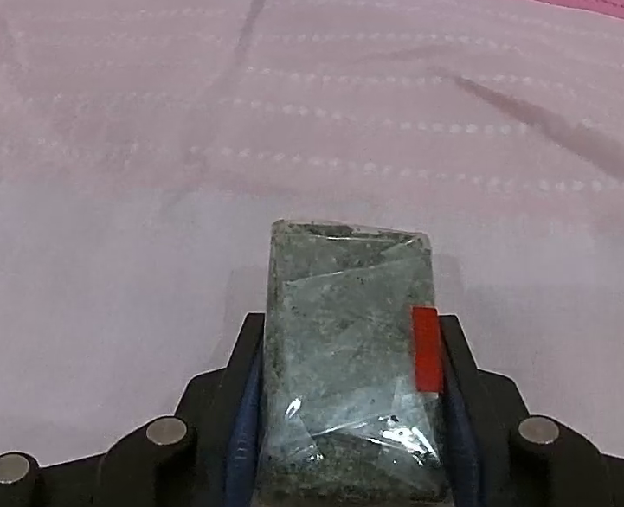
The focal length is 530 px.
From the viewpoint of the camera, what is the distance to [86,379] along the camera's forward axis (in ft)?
0.410

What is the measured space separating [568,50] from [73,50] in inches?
7.91

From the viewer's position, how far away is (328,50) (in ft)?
0.601

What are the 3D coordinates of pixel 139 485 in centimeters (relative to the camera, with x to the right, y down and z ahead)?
(-2.5, 3.4, 7.0)

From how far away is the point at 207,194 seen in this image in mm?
152

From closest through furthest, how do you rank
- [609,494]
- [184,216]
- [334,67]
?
[609,494] → [184,216] → [334,67]

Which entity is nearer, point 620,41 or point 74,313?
point 74,313

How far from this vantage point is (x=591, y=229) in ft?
0.465

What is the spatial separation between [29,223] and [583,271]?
0.537 ft

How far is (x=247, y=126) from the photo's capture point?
6.49 inches

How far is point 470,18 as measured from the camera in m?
0.193

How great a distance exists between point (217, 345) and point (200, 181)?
5.2 centimetres

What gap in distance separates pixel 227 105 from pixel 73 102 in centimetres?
5.9

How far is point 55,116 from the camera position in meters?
0.172

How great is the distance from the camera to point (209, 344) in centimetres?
12.9

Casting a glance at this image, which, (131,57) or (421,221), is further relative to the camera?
(131,57)

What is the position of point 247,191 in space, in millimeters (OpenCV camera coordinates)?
(-18, -18, 152)
